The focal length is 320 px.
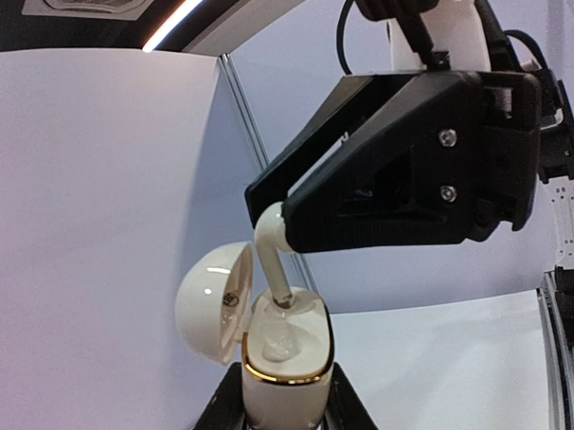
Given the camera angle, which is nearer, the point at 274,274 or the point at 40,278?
the point at 274,274

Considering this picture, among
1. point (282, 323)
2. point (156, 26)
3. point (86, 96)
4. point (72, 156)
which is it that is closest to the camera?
point (282, 323)

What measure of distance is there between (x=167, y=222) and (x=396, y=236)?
70.0 cm

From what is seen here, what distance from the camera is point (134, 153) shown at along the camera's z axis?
68.8 centimetres

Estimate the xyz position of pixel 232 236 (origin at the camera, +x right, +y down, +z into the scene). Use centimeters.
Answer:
(-15.0, 5.9, 88.0)

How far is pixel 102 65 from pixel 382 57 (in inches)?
27.91

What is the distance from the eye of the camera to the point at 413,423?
0.440 meters

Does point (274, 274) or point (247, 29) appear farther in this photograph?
point (247, 29)

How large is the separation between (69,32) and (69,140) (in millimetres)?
2035

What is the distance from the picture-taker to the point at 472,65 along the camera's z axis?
106 millimetres

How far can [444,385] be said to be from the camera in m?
0.495

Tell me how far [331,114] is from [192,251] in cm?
70.7

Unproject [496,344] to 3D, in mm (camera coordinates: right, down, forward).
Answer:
(428, 265, 527)

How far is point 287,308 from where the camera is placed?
0.089 metres

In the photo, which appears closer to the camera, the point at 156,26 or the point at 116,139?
the point at 116,139

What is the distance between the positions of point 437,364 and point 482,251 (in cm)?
34.3

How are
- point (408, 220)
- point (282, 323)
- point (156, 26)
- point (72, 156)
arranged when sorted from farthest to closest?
1. point (156, 26)
2. point (72, 156)
3. point (408, 220)
4. point (282, 323)

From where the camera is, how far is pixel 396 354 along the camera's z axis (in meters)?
0.658

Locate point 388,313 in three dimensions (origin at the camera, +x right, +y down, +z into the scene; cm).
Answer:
(29.0, 28.2, 85.8)

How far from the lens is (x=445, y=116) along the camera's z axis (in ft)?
0.294

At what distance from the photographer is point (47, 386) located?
1.369 feet

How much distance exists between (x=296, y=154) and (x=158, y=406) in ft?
2.318

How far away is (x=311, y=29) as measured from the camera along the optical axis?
0.825 metres
